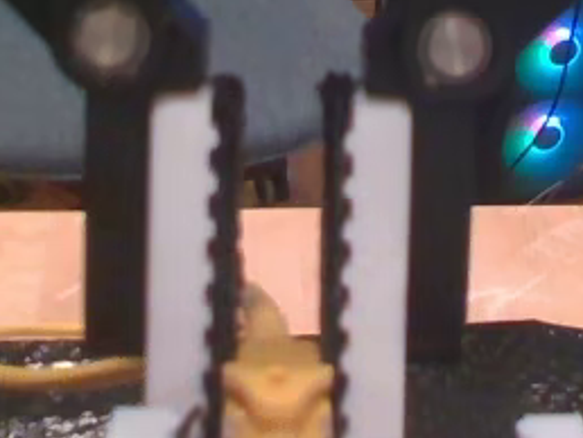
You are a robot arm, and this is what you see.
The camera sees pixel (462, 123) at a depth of 0.138 metres.
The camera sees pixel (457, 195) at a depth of 0.140 metres.
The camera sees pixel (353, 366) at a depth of 0.141 metres.
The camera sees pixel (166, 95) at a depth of 0.134 metres.
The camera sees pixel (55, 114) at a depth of 1.211 metres.
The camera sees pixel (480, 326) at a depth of 0.537 metres.
